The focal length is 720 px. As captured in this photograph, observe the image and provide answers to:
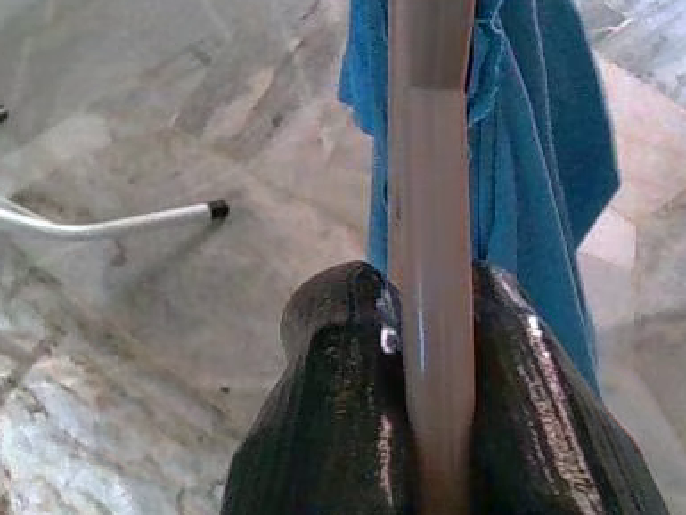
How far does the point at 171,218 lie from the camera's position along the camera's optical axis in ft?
3.48

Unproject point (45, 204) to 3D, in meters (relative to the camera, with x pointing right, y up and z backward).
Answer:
(-0.480, 0.086, -1.215)

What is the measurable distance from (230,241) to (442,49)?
1015 mm

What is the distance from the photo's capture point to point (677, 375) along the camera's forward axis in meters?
0.81

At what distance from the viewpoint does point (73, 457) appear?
3.064 ft

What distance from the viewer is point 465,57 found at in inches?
3.09

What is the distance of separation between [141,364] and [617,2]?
3.108ft

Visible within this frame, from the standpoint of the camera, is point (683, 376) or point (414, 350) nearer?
point (414, 350)

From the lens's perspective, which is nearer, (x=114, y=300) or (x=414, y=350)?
(x=414, y=350)

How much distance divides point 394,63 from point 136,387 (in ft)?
3.12

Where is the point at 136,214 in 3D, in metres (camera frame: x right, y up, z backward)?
(-0.319, 0.066, -1.154)

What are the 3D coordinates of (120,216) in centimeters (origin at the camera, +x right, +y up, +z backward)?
(-34.5, 6.4, -115.9)

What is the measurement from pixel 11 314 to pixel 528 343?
45.19 inches

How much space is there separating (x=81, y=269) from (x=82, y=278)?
0.02 m

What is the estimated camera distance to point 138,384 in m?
0.97

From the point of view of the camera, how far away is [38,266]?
44.93 inches

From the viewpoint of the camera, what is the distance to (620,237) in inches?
36.43

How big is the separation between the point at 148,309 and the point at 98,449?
20.5cm

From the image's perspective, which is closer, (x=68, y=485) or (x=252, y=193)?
(x=68, y=485)

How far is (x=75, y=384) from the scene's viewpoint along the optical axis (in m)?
1.00

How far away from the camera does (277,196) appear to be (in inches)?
43.59

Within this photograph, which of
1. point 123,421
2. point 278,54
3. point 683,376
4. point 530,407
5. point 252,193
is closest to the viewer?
point 530,407

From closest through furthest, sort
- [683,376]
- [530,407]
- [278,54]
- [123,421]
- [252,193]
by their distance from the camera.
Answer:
[530,407]
[683,376]
[123,421]
[252,193]
[278,54]
